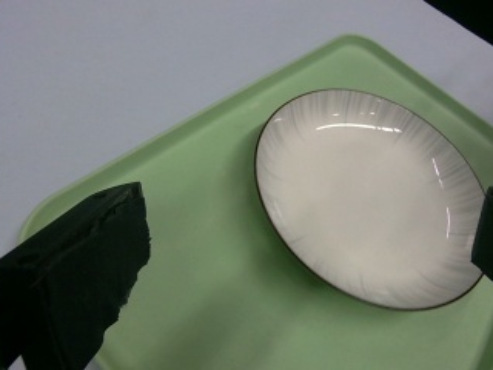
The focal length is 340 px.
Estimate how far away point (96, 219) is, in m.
0.07
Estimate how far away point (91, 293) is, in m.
0.07
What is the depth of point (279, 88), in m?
0.31
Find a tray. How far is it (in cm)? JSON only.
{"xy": [231, 309], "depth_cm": 19.9}
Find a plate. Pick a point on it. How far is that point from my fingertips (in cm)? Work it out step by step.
Where the fingertips would meet: pixel (307, 207), depth ~ 11.4 cm
Plate: pixel (370, 188), depth ~ 26.8 cm
Forward = object depth - fingertip depth = 26.8 - 11.4 = 15.4 cm
Right of the fingertips ~ 6.4 cm
Down from the fingertips ~ -0.5 cm
Total distance = sqrt(forward**2 + right**2 + down**2) = sqrt(15.4**2 + 6.4**2 + (-0.5)**2) = 16.7 cm
